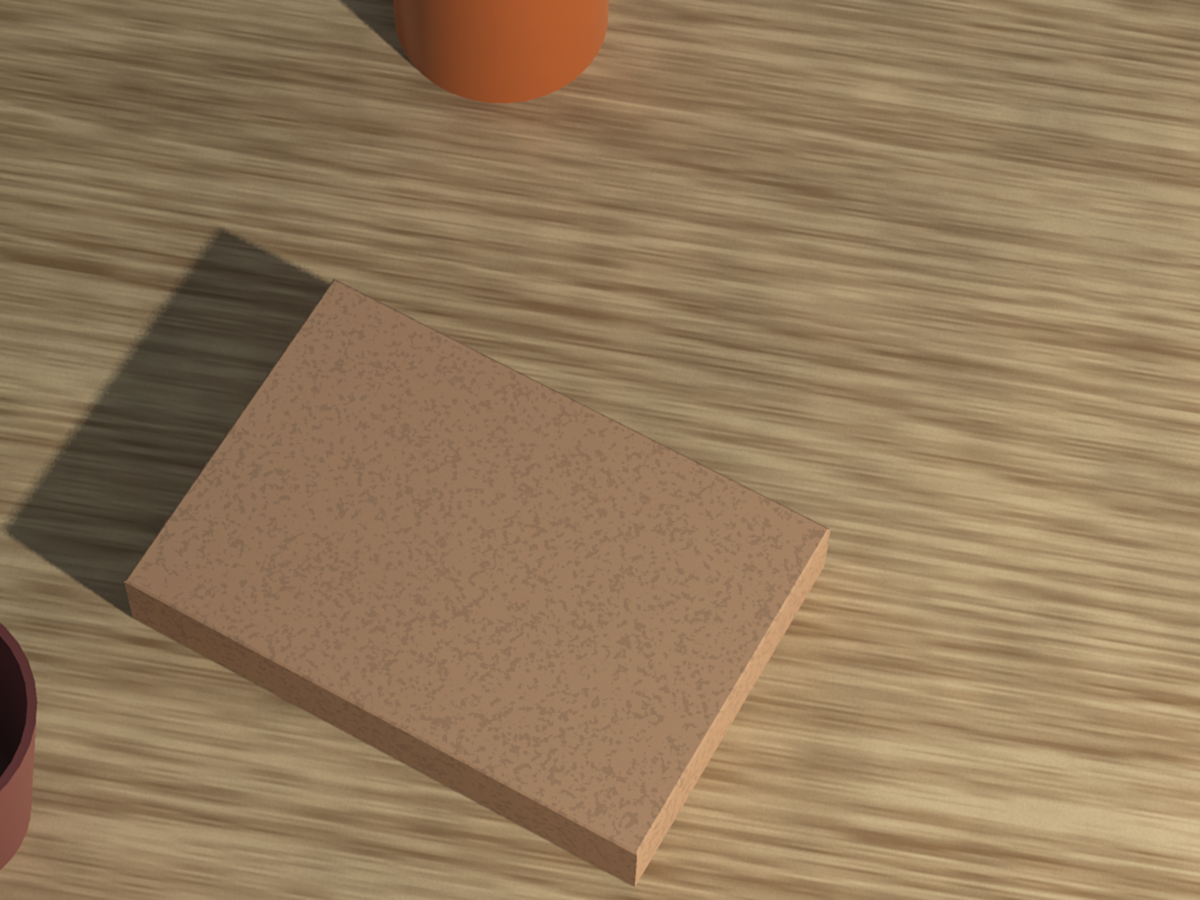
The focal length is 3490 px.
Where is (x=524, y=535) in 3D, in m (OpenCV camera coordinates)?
(-0.025, 0.028, 1.162)

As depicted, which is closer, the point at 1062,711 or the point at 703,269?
the point at 1062,711

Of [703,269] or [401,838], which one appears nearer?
[401,838]

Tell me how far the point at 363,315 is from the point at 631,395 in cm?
9.9

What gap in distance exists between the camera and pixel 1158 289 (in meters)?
1.244

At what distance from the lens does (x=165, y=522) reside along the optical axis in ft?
3.813

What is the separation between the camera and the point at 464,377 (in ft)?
3.900

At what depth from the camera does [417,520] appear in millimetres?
1164

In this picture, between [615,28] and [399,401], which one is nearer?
[399,401]

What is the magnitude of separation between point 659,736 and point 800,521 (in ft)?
0.299

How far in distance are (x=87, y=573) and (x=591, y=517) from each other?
6.84 inches

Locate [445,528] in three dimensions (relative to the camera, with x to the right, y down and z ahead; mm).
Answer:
(-51, 26, 1162)

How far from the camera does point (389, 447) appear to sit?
117.6 centimetres

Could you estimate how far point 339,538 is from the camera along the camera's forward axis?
1.160m

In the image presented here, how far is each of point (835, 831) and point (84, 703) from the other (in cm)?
25.3

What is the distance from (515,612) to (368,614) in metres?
0.048

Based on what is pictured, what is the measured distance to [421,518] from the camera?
1164 millimetres

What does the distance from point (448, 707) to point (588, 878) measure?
7.3 centimetres

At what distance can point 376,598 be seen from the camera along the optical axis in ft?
3.774

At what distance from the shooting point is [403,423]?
118.0 centimetres

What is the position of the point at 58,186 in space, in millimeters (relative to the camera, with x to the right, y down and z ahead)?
(-195, -95, 1256)
